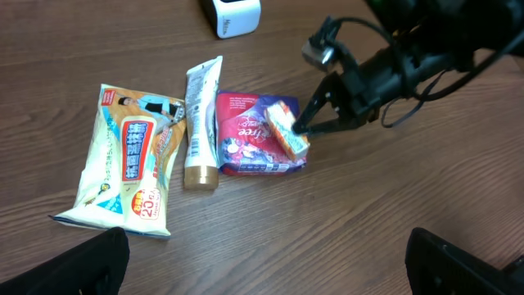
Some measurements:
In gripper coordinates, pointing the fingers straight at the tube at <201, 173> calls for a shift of 8.3 cm left and 11.5 cm down.
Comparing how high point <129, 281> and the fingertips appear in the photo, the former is lower.
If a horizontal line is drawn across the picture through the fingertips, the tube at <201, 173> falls above it.
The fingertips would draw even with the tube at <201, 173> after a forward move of 23.5 cm.
